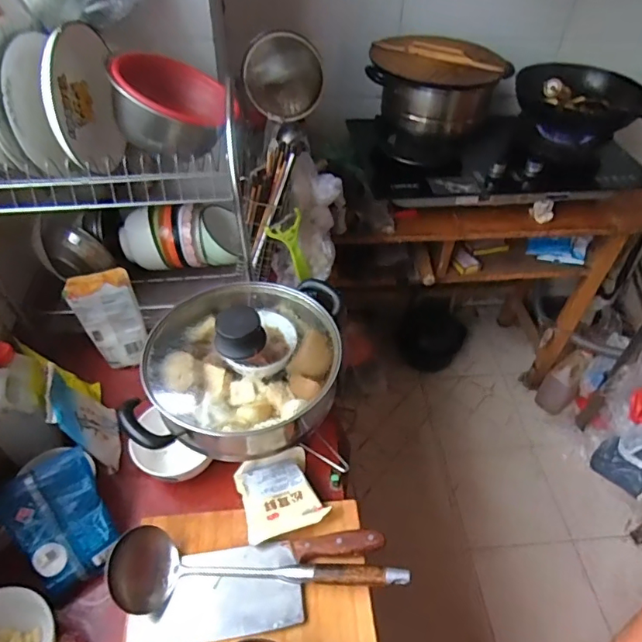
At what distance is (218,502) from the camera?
74.2 centimetres

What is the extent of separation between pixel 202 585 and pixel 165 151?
2.000ft

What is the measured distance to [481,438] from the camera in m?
1.63

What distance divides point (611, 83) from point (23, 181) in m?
1.41

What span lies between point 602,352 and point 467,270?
0.53m

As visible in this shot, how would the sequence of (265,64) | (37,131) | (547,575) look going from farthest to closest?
1. (547,575)
2. (265,64)
3. (37,131)

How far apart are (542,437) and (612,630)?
54.0cm

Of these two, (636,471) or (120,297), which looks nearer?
(120,297)

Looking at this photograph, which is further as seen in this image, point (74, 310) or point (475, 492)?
point (475, 492)

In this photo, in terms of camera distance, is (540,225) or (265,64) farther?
(540,225)

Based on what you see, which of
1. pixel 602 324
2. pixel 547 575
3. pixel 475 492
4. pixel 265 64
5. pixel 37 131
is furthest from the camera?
pixel 602 324

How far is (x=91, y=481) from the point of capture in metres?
0.68

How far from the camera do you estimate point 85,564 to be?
0.65m

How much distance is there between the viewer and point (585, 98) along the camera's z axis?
4.350 feet

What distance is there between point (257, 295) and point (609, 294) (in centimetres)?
153.1

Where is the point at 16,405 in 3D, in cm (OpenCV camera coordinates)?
(-40.4, 11.2, 67.2)

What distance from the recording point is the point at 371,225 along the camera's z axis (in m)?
1.18

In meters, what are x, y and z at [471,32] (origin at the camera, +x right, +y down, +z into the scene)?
(0.435, -0.830, 1.458)

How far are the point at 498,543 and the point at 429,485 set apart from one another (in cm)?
23.5

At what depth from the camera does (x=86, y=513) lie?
0.67m

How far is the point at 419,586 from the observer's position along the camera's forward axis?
4.277 ft

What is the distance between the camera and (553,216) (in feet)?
4.14

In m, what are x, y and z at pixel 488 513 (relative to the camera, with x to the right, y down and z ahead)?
(0.484, 0.558, 1.467)
